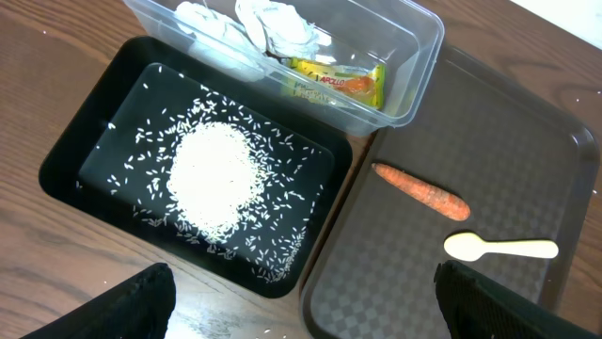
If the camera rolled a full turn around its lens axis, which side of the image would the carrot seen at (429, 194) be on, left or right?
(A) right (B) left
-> (A)
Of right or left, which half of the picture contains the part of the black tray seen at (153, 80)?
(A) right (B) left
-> (B)
